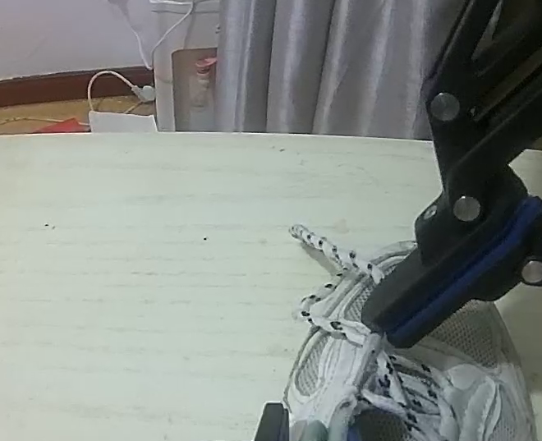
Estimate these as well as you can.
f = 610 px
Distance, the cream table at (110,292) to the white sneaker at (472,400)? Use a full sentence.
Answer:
In the real scene, the cream table at (110,292) and the white sneaker at (472,400) are separated by 6.9 inches, point to point.
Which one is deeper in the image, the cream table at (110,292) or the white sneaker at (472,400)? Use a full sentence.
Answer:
Of the white sneaker at (472,400) and the cream table at (110,292), the one sitting further away is the cream table.
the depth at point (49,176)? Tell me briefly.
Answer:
The distance between the lens and point (49,176) is 13.5 inches.
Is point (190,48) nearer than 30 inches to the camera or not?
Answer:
No
